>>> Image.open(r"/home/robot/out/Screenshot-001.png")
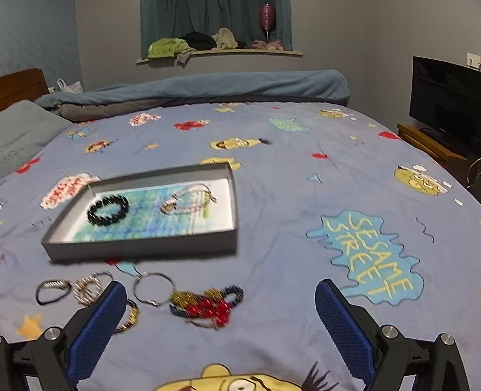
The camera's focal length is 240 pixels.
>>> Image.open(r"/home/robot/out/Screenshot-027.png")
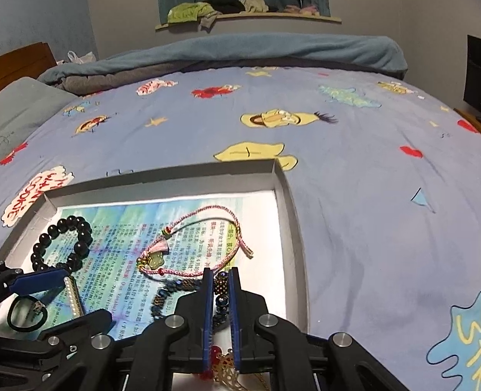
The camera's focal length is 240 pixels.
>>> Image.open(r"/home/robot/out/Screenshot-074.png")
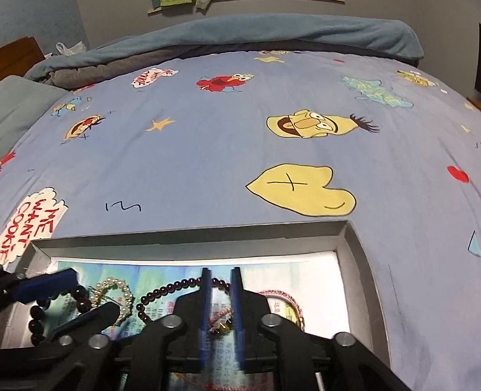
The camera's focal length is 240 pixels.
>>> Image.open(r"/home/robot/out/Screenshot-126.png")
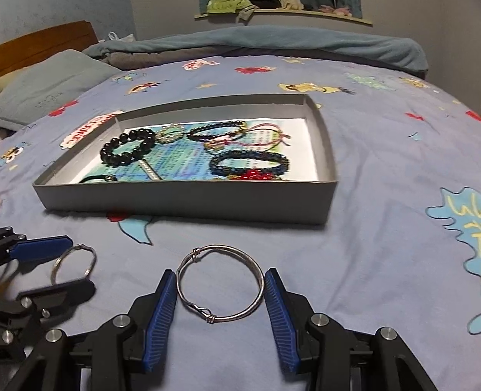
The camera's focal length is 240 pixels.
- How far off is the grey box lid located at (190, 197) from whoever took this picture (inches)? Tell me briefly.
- Approximately 6.0 inches.
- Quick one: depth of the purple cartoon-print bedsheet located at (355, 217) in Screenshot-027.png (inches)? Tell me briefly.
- 7.4 inches or so.
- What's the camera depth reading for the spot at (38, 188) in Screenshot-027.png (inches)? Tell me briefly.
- Roughly 11.5 inches.
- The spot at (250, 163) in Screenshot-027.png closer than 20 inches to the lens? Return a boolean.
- True
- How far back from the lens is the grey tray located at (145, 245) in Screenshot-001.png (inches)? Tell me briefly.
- 10.2 inches from the camera.
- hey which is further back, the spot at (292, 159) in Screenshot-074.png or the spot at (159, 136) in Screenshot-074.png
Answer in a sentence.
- That would be the spot at (159, 136) in Screenshot-074.png.
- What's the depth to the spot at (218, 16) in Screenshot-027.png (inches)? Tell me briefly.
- 62.2 inches or so.
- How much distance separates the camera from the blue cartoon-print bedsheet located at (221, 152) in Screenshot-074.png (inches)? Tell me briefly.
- About 11.0 inches.
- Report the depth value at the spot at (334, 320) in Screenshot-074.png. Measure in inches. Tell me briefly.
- About 4.9 inches.
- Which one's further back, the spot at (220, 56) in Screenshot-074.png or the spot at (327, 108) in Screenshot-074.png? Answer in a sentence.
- My answer is the spot at (220, 56) in Screenshot-074.png.
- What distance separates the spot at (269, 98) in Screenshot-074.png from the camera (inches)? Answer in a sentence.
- The spot at (269, 98) in Screenshot-074.png sits about 15.3 inches away.
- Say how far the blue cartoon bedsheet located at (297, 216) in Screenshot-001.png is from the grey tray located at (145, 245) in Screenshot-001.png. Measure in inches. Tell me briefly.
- Straight line: 8.3 inches.
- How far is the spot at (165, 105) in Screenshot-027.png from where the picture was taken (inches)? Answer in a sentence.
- The camera is 20.8 inches from the spot at (165, 105) in Screenshot-027.png.
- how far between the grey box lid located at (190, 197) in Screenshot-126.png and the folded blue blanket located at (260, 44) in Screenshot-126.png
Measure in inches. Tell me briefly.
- Approximately 41.1 inches.
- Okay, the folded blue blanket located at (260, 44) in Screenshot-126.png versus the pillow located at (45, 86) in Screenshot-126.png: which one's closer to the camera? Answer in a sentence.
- The pillow is closer.
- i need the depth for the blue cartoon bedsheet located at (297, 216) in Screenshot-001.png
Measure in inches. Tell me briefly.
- Estimated at 13.1 inches.
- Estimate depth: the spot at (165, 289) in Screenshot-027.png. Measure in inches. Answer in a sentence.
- The depth is 5.9 inches.
